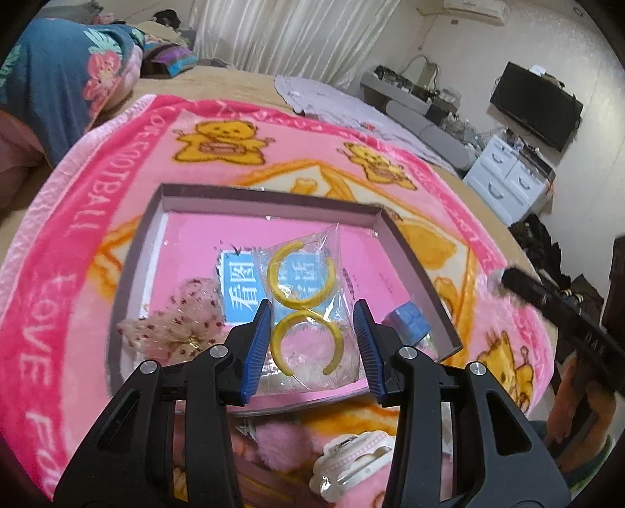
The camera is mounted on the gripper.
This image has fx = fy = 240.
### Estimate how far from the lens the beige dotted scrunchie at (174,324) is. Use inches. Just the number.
5.3

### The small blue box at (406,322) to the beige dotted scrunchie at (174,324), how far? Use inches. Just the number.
7.9

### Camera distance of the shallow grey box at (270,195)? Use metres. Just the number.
0.280

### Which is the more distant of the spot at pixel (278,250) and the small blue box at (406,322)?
small blue box at (406,322)

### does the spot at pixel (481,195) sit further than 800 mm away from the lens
yes

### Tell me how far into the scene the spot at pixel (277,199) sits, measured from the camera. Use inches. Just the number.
11.3

